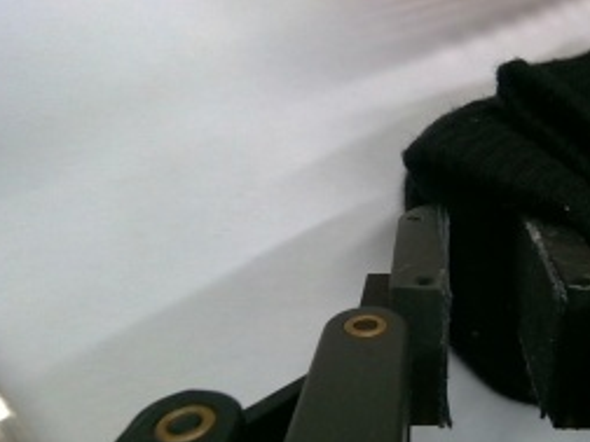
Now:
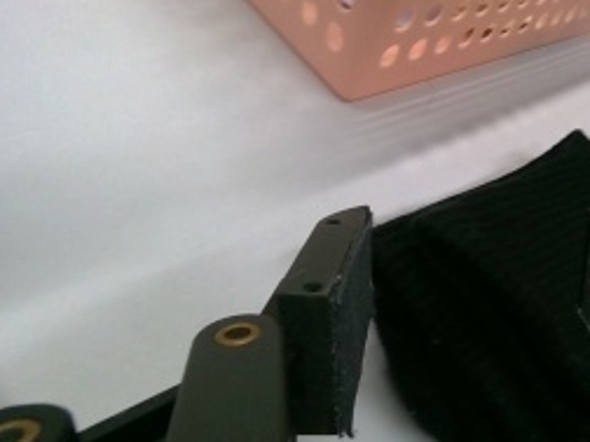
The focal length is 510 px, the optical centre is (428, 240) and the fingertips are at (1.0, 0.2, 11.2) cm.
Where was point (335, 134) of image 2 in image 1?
[364, 16]
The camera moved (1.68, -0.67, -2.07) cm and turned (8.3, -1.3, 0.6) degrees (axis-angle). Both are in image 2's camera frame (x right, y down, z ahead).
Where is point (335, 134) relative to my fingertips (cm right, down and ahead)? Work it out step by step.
Match in image 1: (364, 16)
Lens distortion: small
With the camera's turn undone = (364, 16) rotated by (-8.3, 1.3, -0.6) degrees = (377, 100)
Parallax in x = 377 - 335 = 42 px
Pixels from centre = 377 - 428 = -51 px
Depth = (focal length * move right - pixels from centre * move ahead) / parallax = (510 * 1.68 - (-51) * (-2.07)) / 42 = (856.8 - 105.57) / 42 = 751.23 / 42 = 17.9 cm
Right of the camera = (x - centre x) * depth / focal length = (335 - 428) * 17.9 / 510 = -3.3 cm
Down from the camera = (y - centre y) * depth / focal length = (134 - 240) * 17.9 / 510 = -3.7 cm
Offset = (right, down, depth) - fingertips = (-3.3, -3.7, 17.9) - (1.0, 0.2, 11.2) = (-4.3, -3.9, 6.7) cm
Would the fingertips close on that exact spot? no
